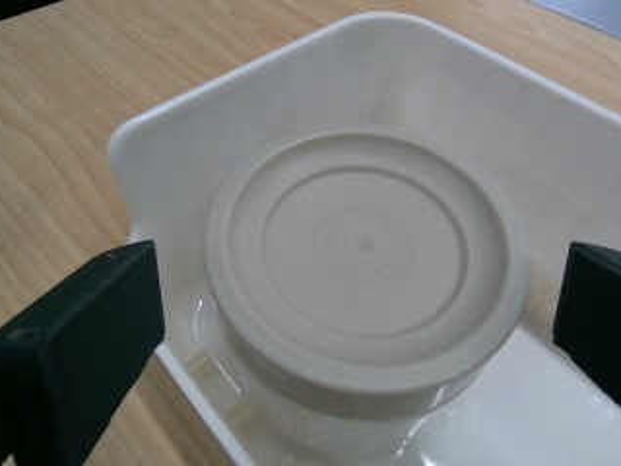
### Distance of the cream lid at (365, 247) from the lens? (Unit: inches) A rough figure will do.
4 inches.

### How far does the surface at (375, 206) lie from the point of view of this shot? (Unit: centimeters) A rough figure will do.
11 centimeters.

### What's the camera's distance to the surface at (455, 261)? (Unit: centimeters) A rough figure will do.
10 centimeters.

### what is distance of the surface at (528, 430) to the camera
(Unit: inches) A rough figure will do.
6 inches.

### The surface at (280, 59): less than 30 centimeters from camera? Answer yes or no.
Yes.

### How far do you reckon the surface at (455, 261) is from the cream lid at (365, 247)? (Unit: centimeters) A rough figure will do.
2 centimeters.

